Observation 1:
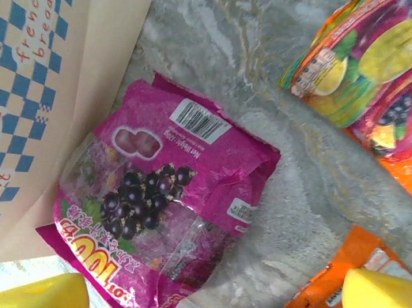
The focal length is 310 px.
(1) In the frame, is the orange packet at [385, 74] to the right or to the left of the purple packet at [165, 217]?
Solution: Right
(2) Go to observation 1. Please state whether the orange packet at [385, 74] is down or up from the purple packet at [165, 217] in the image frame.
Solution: Up
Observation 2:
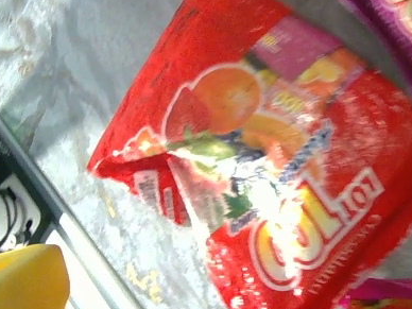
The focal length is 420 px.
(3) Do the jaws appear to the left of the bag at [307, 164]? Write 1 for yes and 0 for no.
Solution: 1
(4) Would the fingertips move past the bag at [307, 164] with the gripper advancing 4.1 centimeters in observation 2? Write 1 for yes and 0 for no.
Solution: 0
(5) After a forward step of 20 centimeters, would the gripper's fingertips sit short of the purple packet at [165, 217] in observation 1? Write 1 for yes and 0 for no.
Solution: 0
